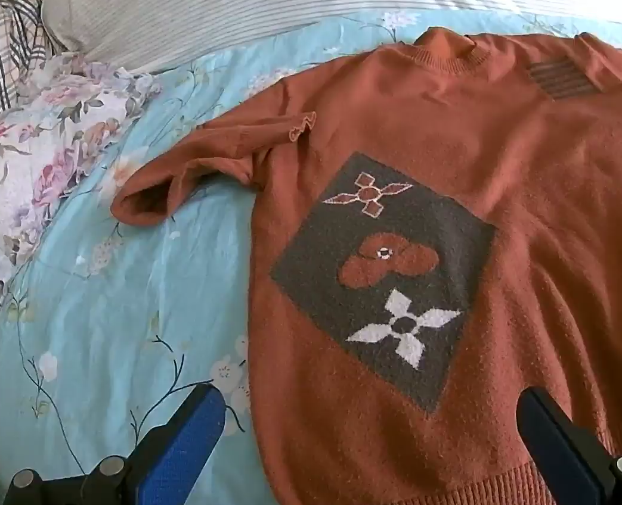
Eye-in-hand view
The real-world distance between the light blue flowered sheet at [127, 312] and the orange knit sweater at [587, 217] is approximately 39.7 centimeters.
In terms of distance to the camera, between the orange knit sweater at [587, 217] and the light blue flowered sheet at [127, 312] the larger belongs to the light blue flowered sheet.
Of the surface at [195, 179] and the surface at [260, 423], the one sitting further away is the surface at [195, 179].
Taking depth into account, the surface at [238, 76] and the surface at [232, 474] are 53.2 centimeters apart.
